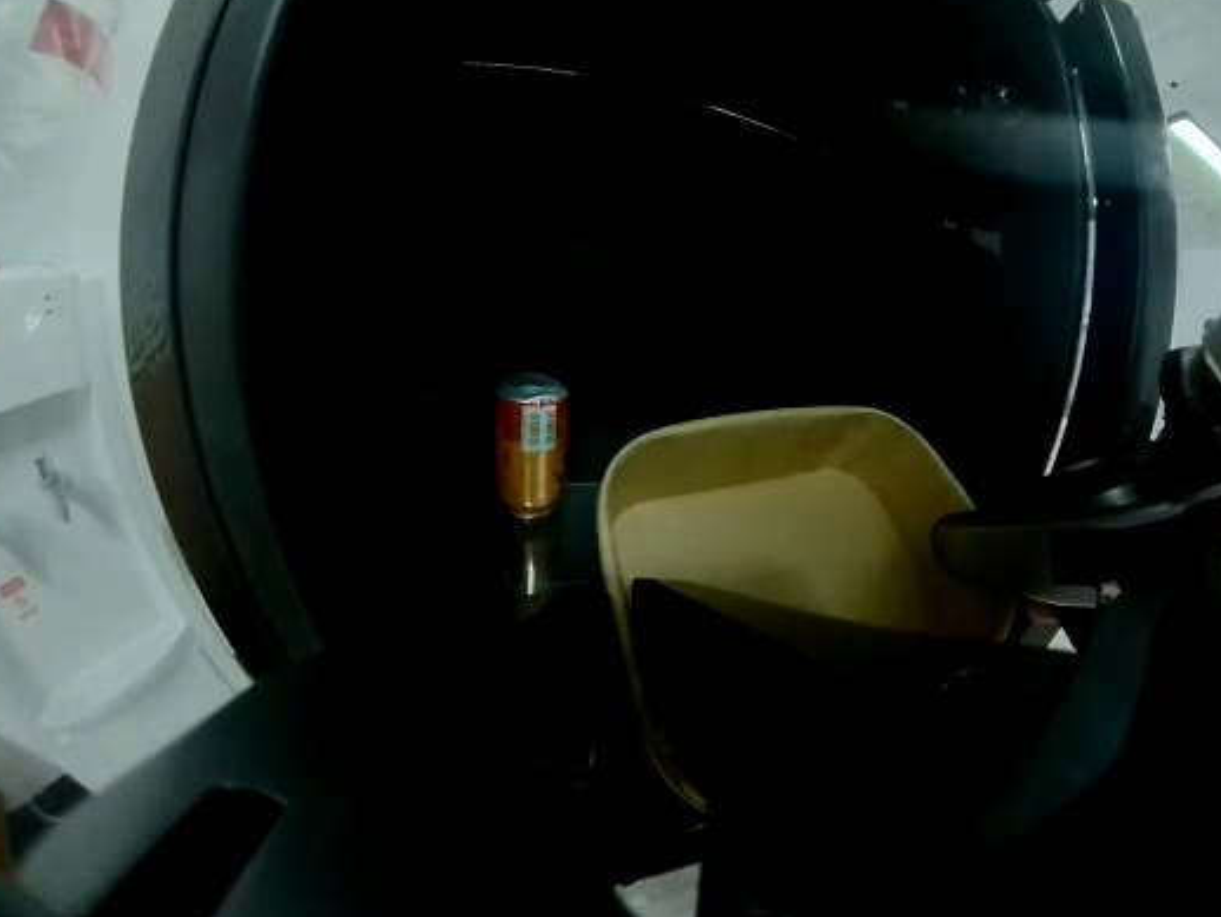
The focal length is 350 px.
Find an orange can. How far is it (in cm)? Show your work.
Position in the image: (531, 401)
Edge pixels: (531, 373), (531, 517)
Span in the image = 517 − 373 = 144 px
Real span ≈ 12.1 cm
Distance from the camera = focal length × real span / span in the image = 350 × 12.1 / 144 = 29.4 cm
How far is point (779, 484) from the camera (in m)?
0.156
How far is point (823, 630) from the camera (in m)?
0.124
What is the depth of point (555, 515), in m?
0.319
